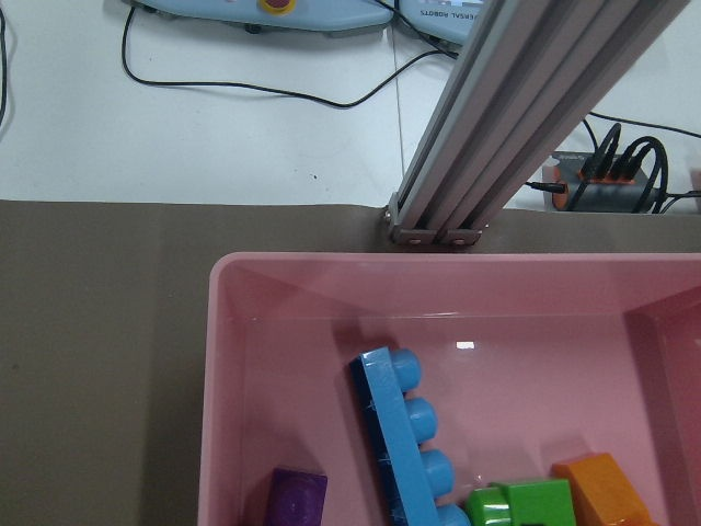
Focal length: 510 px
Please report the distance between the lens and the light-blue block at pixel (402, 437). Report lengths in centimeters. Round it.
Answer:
approx. 30 centimeters
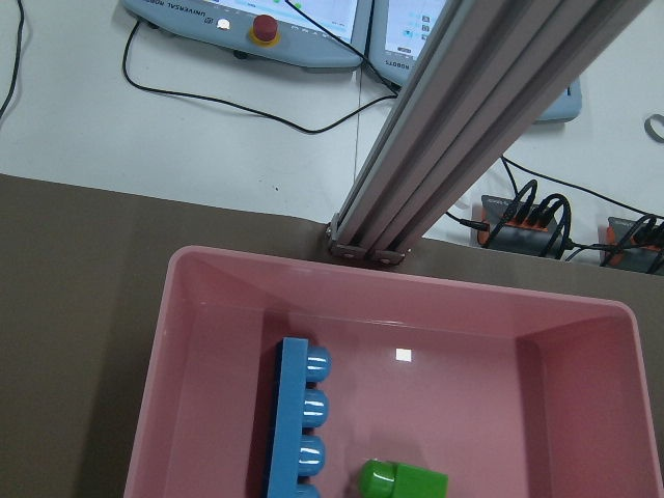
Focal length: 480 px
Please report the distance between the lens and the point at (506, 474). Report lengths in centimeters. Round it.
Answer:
approx. 39 centimeters
